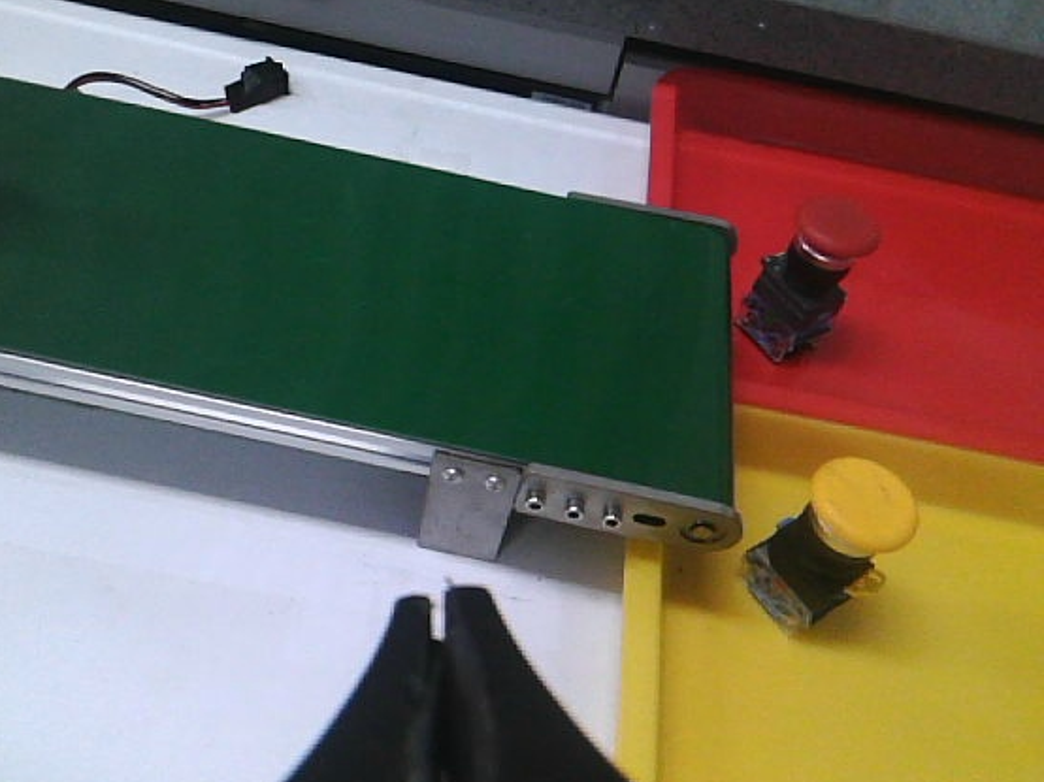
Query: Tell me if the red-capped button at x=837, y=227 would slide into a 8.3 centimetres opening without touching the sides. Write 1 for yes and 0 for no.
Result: 1
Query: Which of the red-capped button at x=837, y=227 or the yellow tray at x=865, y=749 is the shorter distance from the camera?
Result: The yellow tray
